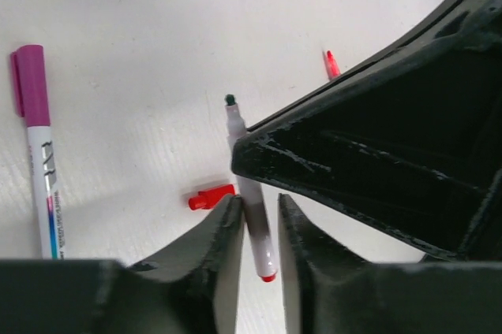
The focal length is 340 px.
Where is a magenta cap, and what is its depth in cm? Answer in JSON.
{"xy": [28, 60], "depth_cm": 16.9}
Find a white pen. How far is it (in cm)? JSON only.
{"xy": [248, 186], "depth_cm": 13.7}
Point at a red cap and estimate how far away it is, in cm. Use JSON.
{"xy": [204, 202], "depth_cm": 23.7}
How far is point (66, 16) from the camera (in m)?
0.190
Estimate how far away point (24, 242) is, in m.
0.169
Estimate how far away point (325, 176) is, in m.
0.117
